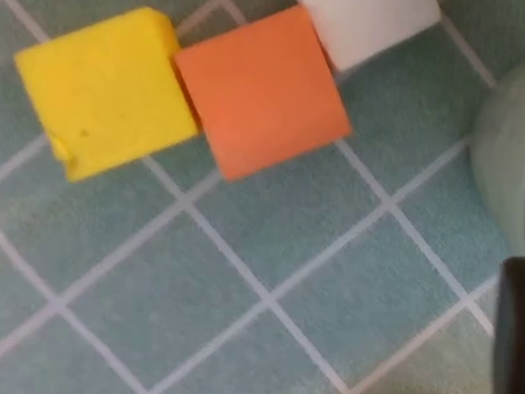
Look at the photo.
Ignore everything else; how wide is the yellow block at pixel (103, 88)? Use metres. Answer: 0.035 metres
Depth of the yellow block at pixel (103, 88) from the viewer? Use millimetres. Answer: 204 millimetres
